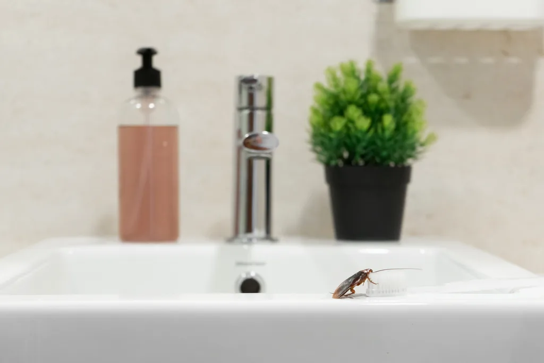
Measured end to end, the pump nozzle at 146,70 is approximately 3.5 cm.
Width-wise, the soap dispenser bottle at 149,160 comes in at 5.3 cm.
A straight line from the black plastic pot at 368,201 to the green foliage at 367,117 would be 7.5 cm long.
Of the cockroach at 358,281 and the faucet spout at 253,159, the bigger one in real life is the faucet spout.
Of the soap dispenser bottle at 149,160 and the cockroach at 358,281, the camera is farther from the soap dispenser bottle.
The green foliage at 367,117 sits 87.5 cm from the camera.
The pump nozzle at 146,70 has a width of 2.3 cm.
